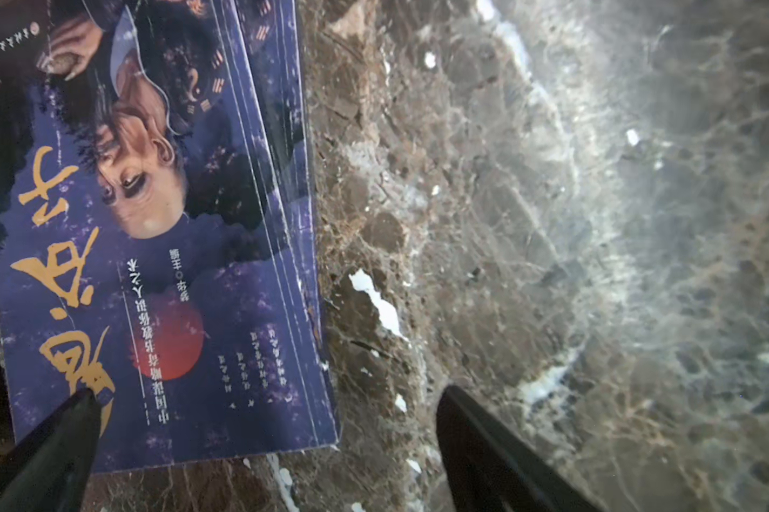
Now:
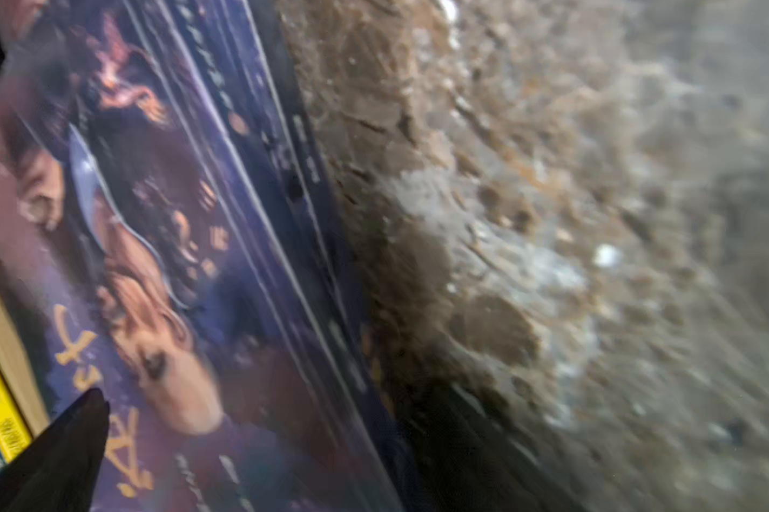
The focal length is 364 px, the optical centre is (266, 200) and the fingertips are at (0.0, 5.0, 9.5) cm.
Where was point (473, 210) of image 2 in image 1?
[384, 165]
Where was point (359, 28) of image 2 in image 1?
[344, 65]
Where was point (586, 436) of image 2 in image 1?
[420, 290]
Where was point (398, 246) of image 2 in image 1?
[343, 184]
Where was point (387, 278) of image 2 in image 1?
[333, 203]
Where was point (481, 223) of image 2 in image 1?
[387, 172]
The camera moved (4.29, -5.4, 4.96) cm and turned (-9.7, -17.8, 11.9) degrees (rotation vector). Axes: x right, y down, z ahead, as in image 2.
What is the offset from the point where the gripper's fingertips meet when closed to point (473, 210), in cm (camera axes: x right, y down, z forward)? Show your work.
Same point in image 1: (384, 165)
Lens distortion: small
Corrected for the turn = (384, 165) rotated by (9.7, 17.8, -11.9) degrees = (516, 47)
Disparity in y = 47 - 210 = -163 px
Pixels from centre = 47 - 200 = -153 px
Depth = (focal length * move down - pixels from centre * move ahead) / disparity = (364 * (-5.4) - (-153) * 4.96) / (-163) = (-1965.6 - (-758.88)) / (-163) = -1206.72 / (-163) = 7.4 cm
Right of the camera = (x - centre x) * depth / focal length = (473 - 266) * 7.4 / 364 = 4.2 cm
Down from the camera = (y - centre y) * depth / focal length = (210 - 200) * 7.4 / 364 = 0.2 cm
From the fingertips = (right, down, depth) - fingertips = (4.2, 0.2, 7.4) - (0.0, 5.0, 9.5) = (4.2, -4.8, -2.1) cm
Would closing now pinch that exact spot? no
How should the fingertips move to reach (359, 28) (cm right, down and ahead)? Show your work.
Same point in image 1: (344, 65)
Lens distortion: small
Corrected for the turn = (344, 65) rotated by (9.7, 17.8, -11.9) degrees = (443, -63)
Disparity in y = -63 - 28 = -91 px
Pixels from centre = -63 - 200 = -263 px
Depth = (focal length * move down - pixels from centre * move ahead) / disparity = (364 * (-5.4) - (-263) * 4.96) / (-91) = (-1965.6 - (-1304.48)) / (-91) = -661.12 / (-91) = 7.3 cm
Right of the camera ≈ 1.9 cm
Down from the camera ≈ -3.3 cm
From the fingertips = (right, down, depth) - fingertips = (1.9, -3.3, 7.3) - (0.0, 5.0, 9.5) = (1.9, -8.3, -2.2) cm
Would closing now pinch that exact spot? no
